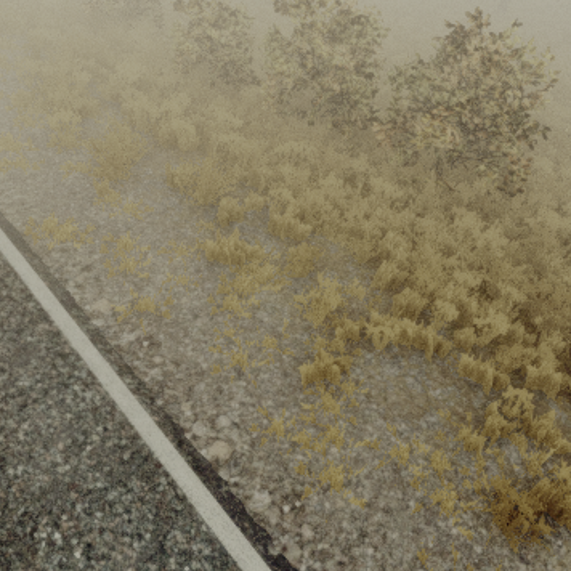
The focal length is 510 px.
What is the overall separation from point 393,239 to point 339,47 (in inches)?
164

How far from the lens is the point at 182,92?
10715mm

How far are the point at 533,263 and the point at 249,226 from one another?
460cm

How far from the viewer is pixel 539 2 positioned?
28.1 m

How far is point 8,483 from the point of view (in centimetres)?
460

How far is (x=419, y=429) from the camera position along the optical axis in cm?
549

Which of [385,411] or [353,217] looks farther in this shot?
[353,217]

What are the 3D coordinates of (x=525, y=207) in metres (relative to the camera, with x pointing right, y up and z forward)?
(4.38, 1.42, 8.84)

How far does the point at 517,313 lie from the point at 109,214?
234 inches

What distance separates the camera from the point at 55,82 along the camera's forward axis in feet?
32.3

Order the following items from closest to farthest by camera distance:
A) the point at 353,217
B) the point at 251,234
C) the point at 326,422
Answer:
the point at 326,422 → the point at 251,234 → the point at 353,217

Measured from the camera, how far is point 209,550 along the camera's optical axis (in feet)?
14.3

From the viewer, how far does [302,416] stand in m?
5.44

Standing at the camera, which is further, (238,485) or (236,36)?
(236,36)

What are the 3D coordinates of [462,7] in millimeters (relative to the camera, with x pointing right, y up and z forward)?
(8527, 13400, 22355)

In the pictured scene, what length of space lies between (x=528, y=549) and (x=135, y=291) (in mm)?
4971

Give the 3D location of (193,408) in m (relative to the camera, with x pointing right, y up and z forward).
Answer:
(-0.88, -1.17, 5.46)

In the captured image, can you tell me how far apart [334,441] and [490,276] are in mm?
3440

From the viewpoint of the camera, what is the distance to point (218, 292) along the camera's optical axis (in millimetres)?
6673

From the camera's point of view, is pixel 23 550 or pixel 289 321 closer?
pixel 23 550

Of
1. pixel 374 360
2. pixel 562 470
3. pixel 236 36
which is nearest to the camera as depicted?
pixel 562 470

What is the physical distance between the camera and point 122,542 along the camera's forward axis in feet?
14.3

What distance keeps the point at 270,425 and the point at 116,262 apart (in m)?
3.11
